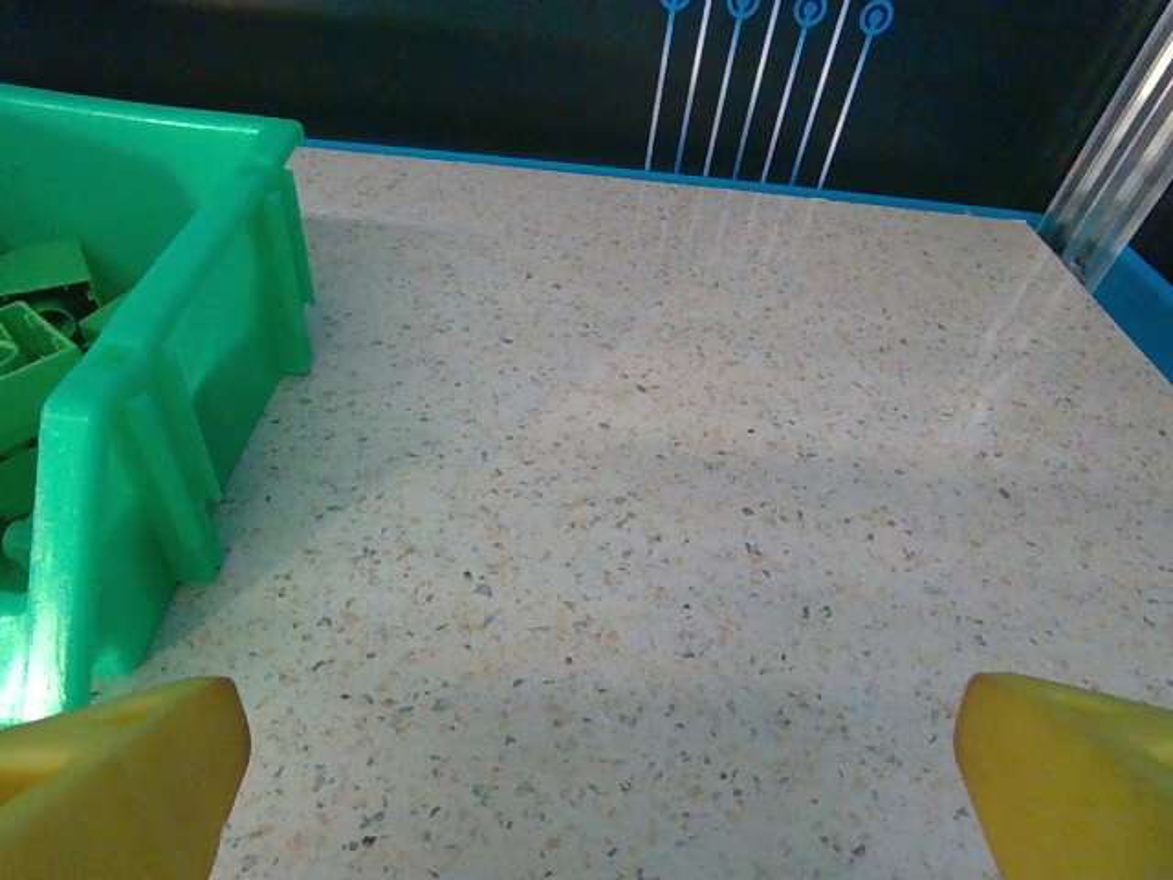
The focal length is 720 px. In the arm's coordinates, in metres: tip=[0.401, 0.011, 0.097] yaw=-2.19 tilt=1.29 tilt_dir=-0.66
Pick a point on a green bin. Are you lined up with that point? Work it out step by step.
Green bin: at (176, 200)
Where the gripper would land, going straight down: below the image
Offset right in the image ≈ -0.137 m
Offset up in the image ≈ 0.186 m
Image right, in the arm's axes = (cos(yaw), sin(yaw)) = (cos(-2.19), sin(-2.19)) = (-0.580, -0.814)
Image up, in the arm's axes = (-sin(yaw), cos(yaw)) = (0.814, -0.580)
Move = offset right × image right + offset up × image up = -0.137 × (-0.580, -0.814) + 0.186 × (0.814, -0.580) = (0.231, 0.004) m
New position = tip + move = (0.401, 0.011) + (0.231, 0.004) = (0.632, 0.015) m
Length of the move = √(0.231² + 0.004²) = 0.231 m
Lined up (within 0.02 m)? 0.231 ≥ 0.02, so no
